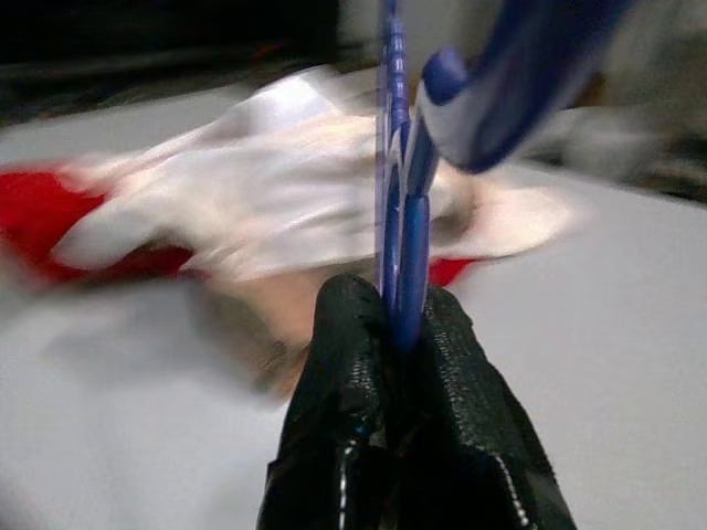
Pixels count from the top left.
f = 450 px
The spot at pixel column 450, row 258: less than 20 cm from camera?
No
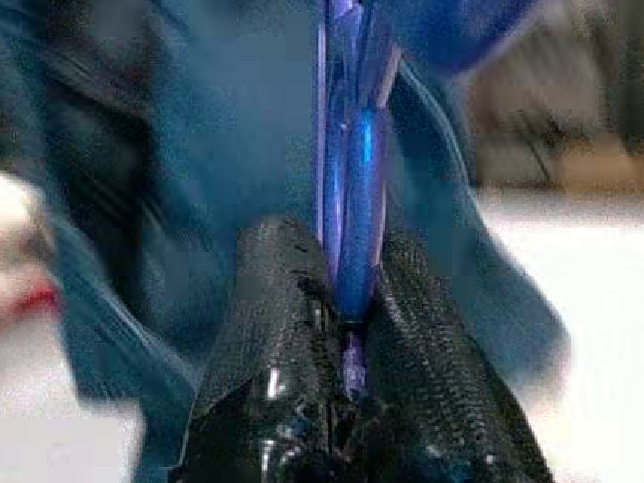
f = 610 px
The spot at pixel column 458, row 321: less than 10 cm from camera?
Yes
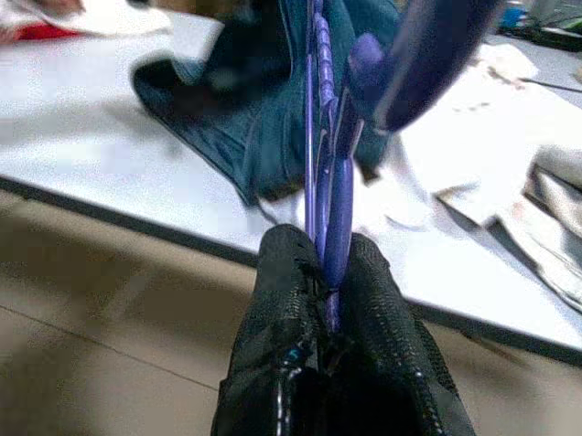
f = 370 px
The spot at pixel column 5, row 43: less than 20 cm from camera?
No
